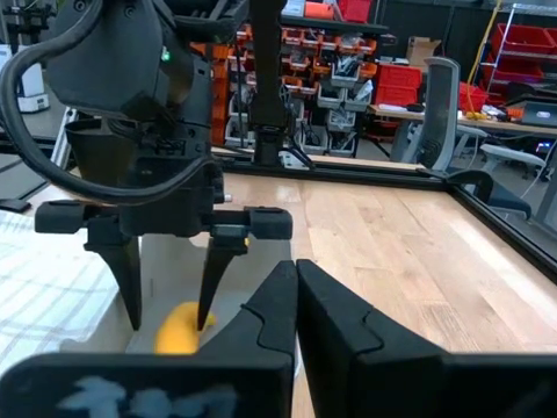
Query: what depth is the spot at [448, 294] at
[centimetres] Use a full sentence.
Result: The camera sees the spot at [448, 294] at a depth of 42.1 centimetres.
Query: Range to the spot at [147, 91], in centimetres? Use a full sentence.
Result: The spot at [147, 91] has a depth from the camera of 18.0 centimetres.
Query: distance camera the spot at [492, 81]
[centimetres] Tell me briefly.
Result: The depth of the spot at [492, 81] is 355.9 centimetres.
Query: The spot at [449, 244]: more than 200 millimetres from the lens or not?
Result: yep
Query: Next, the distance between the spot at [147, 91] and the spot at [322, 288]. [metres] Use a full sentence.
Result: The direct distance between the spot at [147, 91] and the spot at [322, 288] works out to 0.144 metres.
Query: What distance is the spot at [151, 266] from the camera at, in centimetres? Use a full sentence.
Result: The spot at [151, 266] lies at roughly 35.5 centimetres from the camera.
